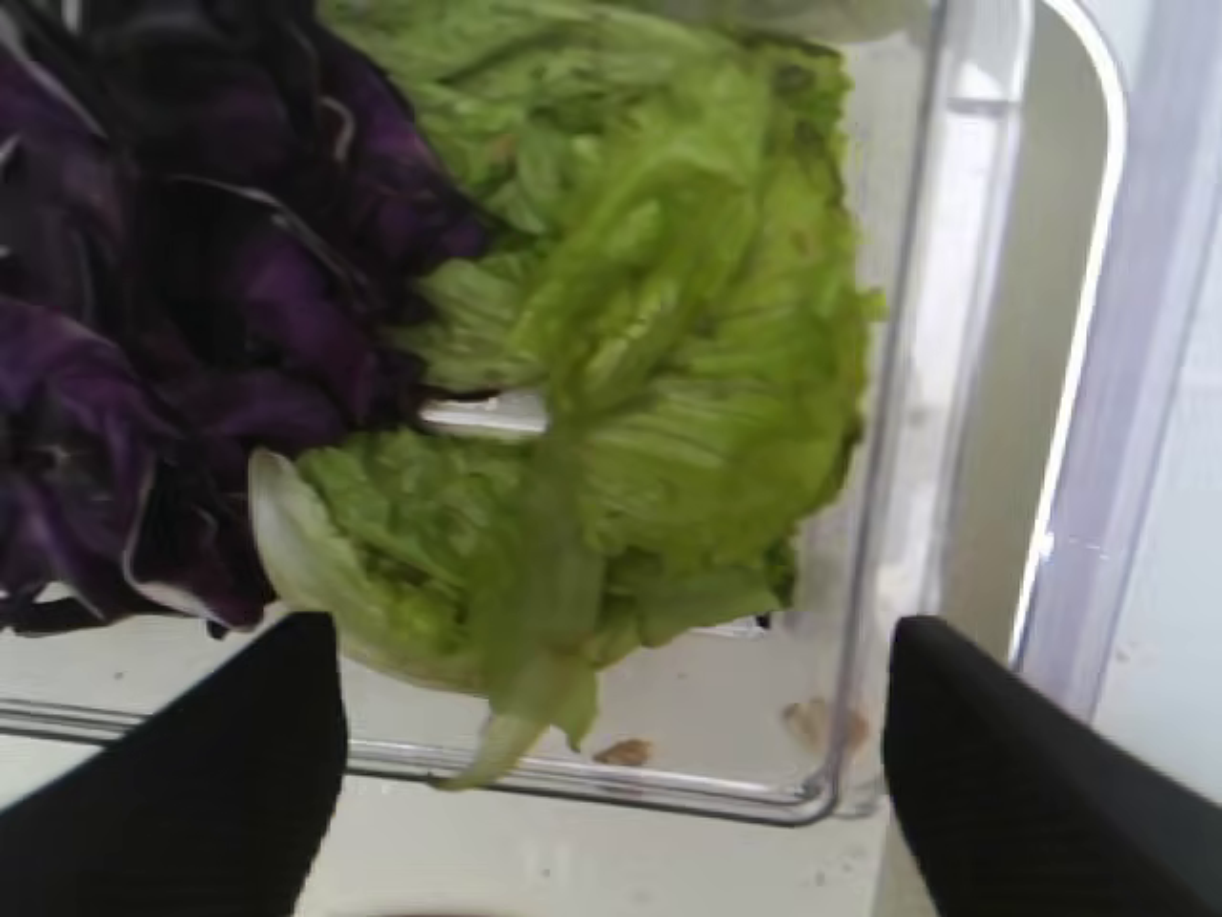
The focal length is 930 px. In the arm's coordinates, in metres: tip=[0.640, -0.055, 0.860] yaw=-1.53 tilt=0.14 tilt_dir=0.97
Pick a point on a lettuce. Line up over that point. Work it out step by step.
Lettuce: pixel (631, 365)
Where the gripper would land: (644, 536)
Offset right in the picture ~ -0.004 m
Offset up in the picture ~ 0.028 m
Picture right, in the arm's axes = (cos(yaw), sin(yaw)) = (cos(-1.53), sin(-1.53)) = (0.041, -0.999)
Picture up, in the arm's axes = (-sin(yaw), cos(yaw)) = (0.999, 0.041)
Move = offset right * picture right + offset up * picture up = -0.004 * (0.041, -0.999) + 0.028 * (0.999, 0.041) = (0.028, 0.005) m
Target = tip + move = (0.640, -0.055) + (0.028, 0.005) = (0.668, -0.050) m
Distance to move = sqrt(0.028**2 + 0.005**2) = 0.028 m
Lined up already (within 0.02 m)? 0.028 >= 0.02, so no
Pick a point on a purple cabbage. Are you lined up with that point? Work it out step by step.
Purple cabbage: pixel (174, 287)
Where the gripper would land: (644, 536)
Offset right in the picture ~ -0.082 m
Offset up in the picture ~ 0.041 m
Picture right, in the arm's axes = (cos(yaw), sin(yaw)) = (cos(-1.53), sin(-1.53)) = (0.041, -0.999)
Picture up, in the arm's axes = (-sin(yaw), cos(yaw)) = (0.999, 0.041)
Move = offset right * picture right + offset up * picture up = -0.082 * (0.041, -0.999) + 0.041 * (0.999, 0.041) = (0.038, 0.084) m
Target = tip + move = (0.640, -0.055) + (0.038, 0.084) = (0.678, 0.029) m
Distance to move = sqrt(0.038**2 + 0.084**2) = 0.092 m
Lined up (within 0.02 m)? 0.092 >= 0.02, so no
